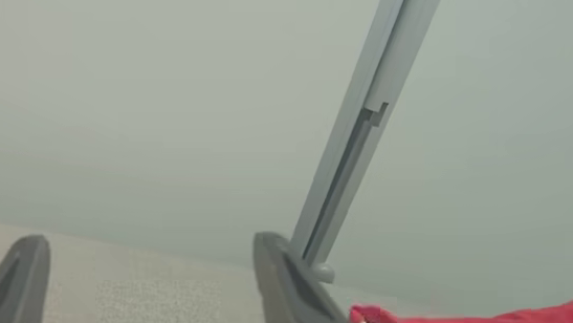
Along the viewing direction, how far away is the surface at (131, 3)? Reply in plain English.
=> Its depth is about 0.615 meters.
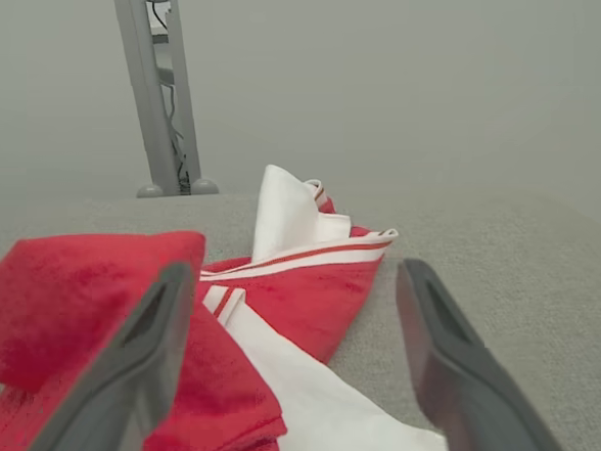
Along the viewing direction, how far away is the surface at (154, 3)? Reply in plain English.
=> Its depth is about 0.601 meters.
